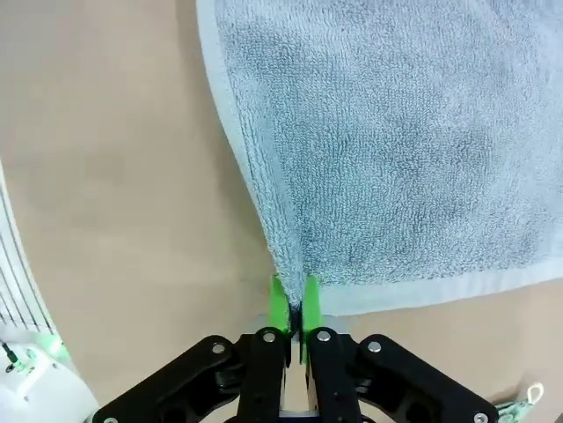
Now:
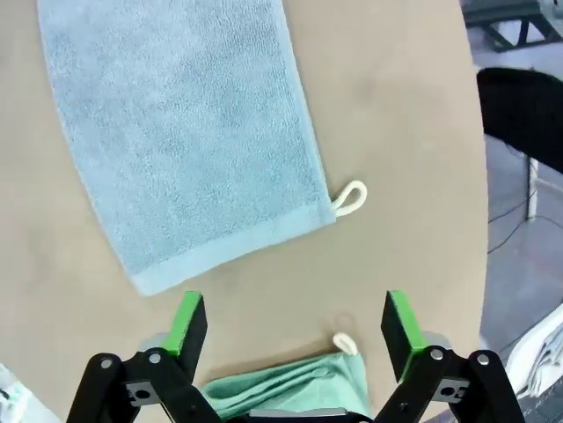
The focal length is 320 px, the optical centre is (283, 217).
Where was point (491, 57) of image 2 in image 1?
out of view
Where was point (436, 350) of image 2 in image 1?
on the gripper
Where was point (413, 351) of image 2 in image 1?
on the gripper
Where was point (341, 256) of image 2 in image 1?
out of view
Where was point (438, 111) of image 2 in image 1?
out of view
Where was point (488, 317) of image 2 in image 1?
hidden
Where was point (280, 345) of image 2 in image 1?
[491, 389]
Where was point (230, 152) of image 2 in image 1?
out of view
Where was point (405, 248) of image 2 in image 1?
out of view
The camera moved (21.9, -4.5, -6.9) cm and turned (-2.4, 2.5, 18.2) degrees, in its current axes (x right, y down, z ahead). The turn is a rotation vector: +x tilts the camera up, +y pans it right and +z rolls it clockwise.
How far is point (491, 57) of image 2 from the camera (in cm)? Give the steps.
In image 1: out of view, so can't triangulate
Depth by eye ≈ 107.0 cm
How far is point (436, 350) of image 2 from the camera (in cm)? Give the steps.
In image 1: it moves with the camera, so can't triangulate
Depth by eye ≈ 9.5 cm
